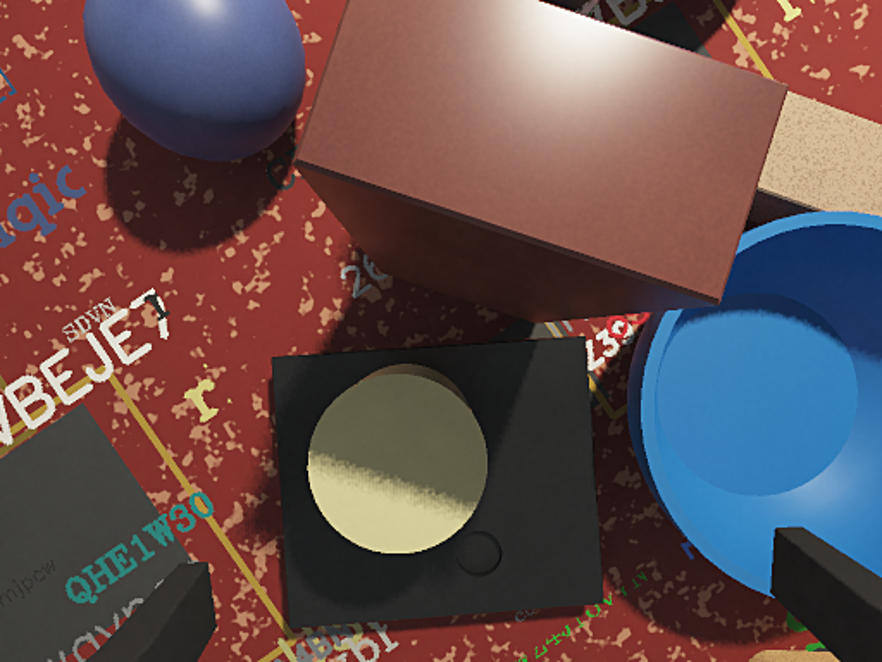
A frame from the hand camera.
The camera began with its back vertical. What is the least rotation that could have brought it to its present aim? Approx. 89 deg.
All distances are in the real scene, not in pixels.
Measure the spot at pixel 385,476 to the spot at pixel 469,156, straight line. Approx. 97 mm.
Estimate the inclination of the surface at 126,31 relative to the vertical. Approx. 67 deg.
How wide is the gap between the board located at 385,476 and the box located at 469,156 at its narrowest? Approx. 6 mm.
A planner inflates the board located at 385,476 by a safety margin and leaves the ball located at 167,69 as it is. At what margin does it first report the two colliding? Approx. 72 mm.
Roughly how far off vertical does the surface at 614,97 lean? Approx. 90 deg.
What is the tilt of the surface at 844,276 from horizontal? Approx. 56 deg.
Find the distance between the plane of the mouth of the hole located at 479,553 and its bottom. Approx. 3 mm.
